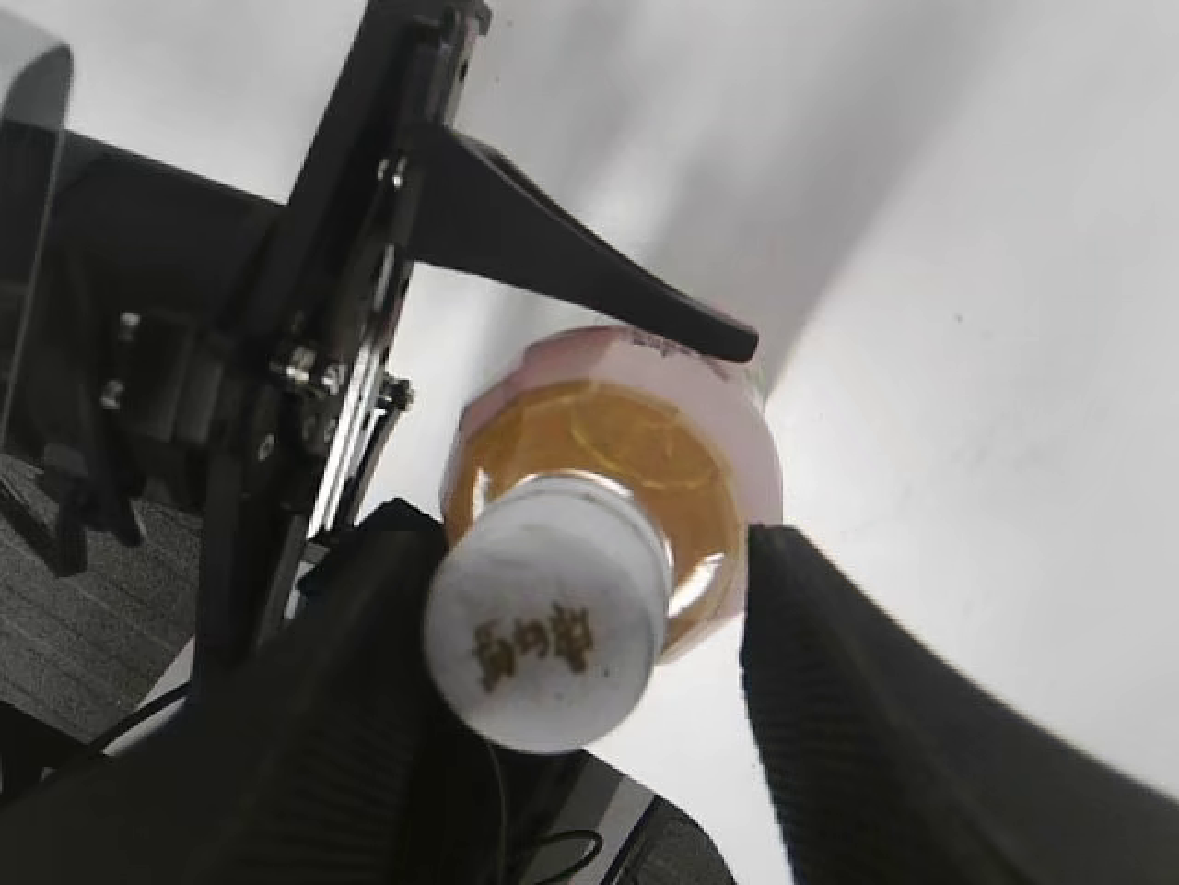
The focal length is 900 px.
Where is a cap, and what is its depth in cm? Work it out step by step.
Pixel: (546, 607)
Opposite edges: (466, 723), (639, 507)
Size in pixels = √((639 − 466)² + (723 − 507)²) = 277 px
Physical size ≈ 3.5 cm
Distance from the camera = focal length × physical size ÷ size in pixels = 900 × 3.5 ÷ 277 = 11.4 cm
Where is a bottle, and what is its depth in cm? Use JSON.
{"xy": [616, 419], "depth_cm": 15.1}
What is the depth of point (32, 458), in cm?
18.5
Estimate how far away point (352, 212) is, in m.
0.177
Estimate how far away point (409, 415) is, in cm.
34.5
